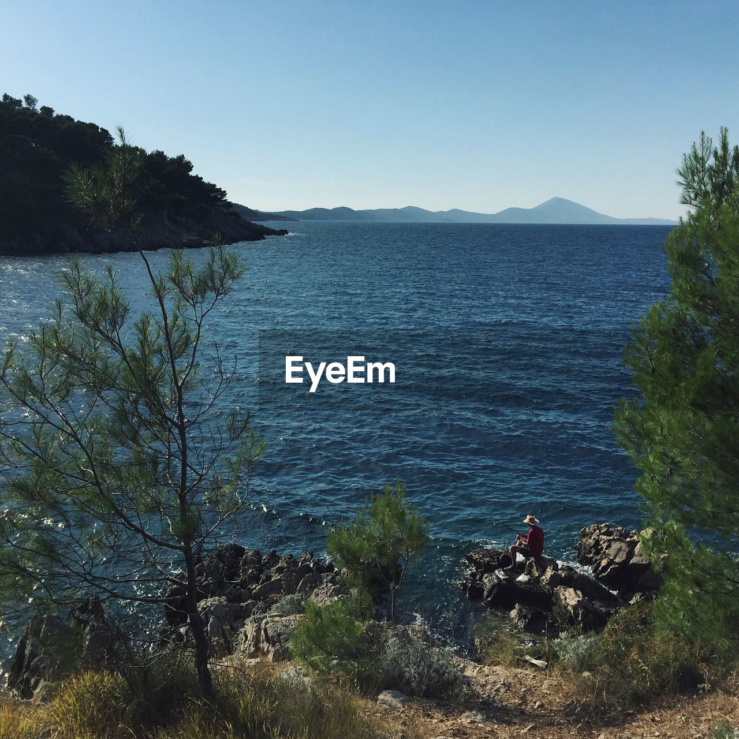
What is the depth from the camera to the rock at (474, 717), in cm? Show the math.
Edge pixels: (461, 717), (485, 716)
Real span across the line of sight ~ 32.5 cm
Span in the image = sqrt((485 - 461)**2 + (717 - 716)**2) = 24 px
Focal length ~ 630 px
Depth = focal length * real span / span in the image = 630 * 32.5 / 24 = 853.1 cm
